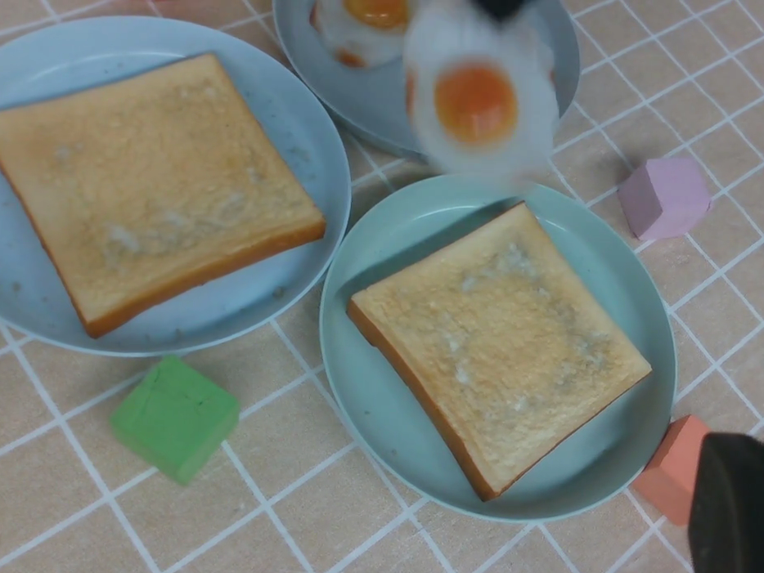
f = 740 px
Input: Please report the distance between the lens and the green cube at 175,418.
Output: I'd say 29.0 centimetres.
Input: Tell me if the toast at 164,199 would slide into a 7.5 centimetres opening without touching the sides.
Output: nope
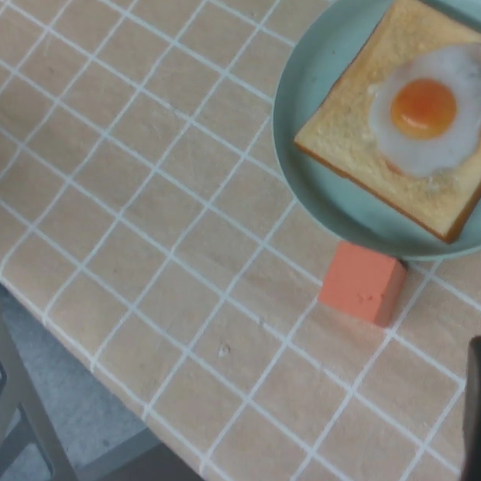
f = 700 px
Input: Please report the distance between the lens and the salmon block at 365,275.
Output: I'd say 37.8 centimetres.
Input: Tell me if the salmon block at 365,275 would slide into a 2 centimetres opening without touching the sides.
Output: nope
